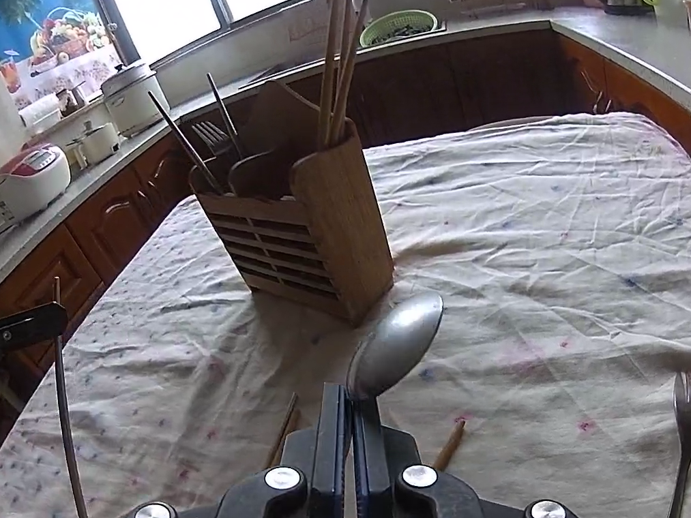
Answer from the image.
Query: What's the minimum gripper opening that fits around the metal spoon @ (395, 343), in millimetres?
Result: 14 millimetres
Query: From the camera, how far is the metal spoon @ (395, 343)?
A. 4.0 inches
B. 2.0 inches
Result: A
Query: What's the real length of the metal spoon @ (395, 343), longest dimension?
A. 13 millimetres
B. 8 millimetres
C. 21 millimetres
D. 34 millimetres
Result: D
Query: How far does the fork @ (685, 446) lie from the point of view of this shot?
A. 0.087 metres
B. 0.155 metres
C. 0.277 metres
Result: B
